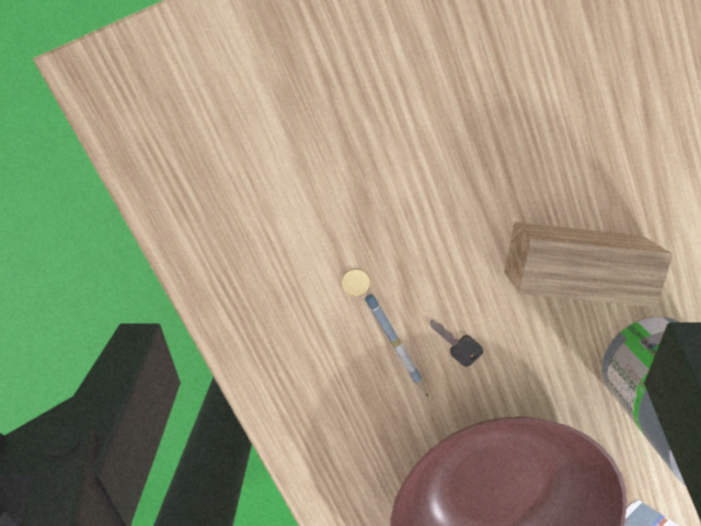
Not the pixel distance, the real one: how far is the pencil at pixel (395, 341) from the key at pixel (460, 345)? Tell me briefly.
Approximately 4.8 cm.

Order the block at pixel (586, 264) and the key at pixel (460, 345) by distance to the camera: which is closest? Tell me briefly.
The block is closer to the camera.

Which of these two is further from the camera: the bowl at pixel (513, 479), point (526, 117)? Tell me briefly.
The bowl at pixel (513, 479) is further away.

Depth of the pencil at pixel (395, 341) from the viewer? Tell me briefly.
The depth is 43.6 cm.

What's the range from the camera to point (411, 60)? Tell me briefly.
Point (411, 60) sits about 38.0 cm away.

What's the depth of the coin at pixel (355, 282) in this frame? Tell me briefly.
It's roughly 42.6 cm from the lens.

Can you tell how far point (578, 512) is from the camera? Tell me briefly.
Estimated at 47.5 cm.

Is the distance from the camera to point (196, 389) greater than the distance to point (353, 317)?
yes

